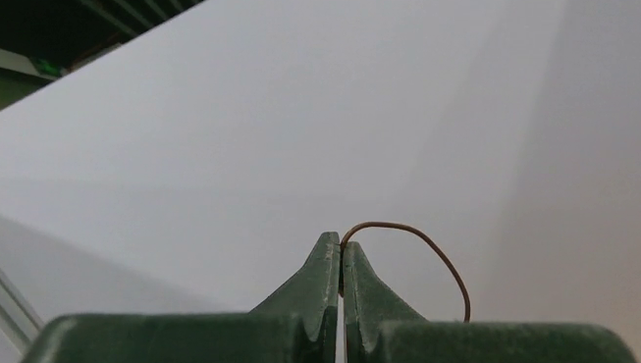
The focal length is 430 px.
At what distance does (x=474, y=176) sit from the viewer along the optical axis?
0.684 meters

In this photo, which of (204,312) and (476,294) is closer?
(204,312)

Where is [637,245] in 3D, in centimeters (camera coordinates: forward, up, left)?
(73.5, -11.7, -58.1)

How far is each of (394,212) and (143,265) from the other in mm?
393

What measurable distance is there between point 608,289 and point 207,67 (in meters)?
0.788

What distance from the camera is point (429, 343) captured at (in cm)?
3.3

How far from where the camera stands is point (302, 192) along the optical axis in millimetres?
660

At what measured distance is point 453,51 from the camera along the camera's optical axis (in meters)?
0.653

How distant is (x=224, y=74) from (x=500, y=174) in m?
0.464

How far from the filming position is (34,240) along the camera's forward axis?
2.056ft

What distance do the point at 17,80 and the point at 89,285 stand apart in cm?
300.0

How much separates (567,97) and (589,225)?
229 millimetres

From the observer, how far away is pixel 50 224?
2.055ft

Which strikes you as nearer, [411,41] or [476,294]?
[411,41]

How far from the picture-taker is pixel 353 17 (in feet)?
2.069

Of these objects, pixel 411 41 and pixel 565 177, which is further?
pixel 565 177

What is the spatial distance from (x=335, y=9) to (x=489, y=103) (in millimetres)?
284

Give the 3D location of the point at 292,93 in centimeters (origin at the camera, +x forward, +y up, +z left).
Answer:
(63.7, 13.0, 4.2)

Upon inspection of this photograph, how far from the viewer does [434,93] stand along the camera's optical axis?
2.162ft

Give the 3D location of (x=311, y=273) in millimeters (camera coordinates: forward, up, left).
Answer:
(107, -23, 2)

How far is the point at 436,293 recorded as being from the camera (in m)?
0.702
